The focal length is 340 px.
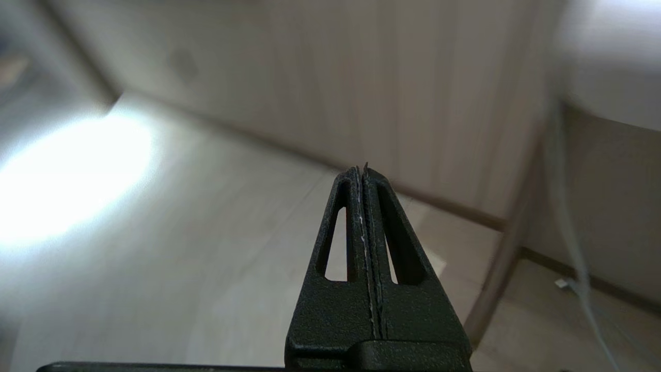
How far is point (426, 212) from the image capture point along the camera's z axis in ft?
3.125

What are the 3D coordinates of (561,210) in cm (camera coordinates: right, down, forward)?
(47.6, 4.3, 68.9)

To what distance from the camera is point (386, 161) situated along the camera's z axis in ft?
3.277

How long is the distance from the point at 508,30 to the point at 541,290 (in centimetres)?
56.5

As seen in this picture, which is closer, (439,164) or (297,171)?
(439,164)

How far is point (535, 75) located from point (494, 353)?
22.11 inches

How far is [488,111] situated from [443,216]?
33.5 centimetres

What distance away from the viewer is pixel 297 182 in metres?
1.126

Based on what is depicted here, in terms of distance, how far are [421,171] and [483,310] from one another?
387 mm

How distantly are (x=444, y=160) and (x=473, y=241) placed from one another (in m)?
0.223

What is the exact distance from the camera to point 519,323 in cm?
72.4

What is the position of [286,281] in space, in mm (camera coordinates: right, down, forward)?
(-122, 256, 929)

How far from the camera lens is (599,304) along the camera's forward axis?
0.726 metres

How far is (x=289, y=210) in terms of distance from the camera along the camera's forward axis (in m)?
1.062

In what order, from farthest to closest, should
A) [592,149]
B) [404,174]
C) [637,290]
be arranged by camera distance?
[404,174] → [637,290] → [592,149]

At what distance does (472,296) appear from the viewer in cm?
77.4

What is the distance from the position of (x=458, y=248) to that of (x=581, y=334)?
29.7 cm

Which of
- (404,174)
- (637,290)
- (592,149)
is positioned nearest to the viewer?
(592,149)

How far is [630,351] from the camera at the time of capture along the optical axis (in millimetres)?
655

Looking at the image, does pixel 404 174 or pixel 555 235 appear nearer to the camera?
pixel 555 235

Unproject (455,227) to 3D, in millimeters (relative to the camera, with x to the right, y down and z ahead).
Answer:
(335, 103, 902)

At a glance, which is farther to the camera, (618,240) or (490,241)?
(490,241)

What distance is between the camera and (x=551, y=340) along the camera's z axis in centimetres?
69.2
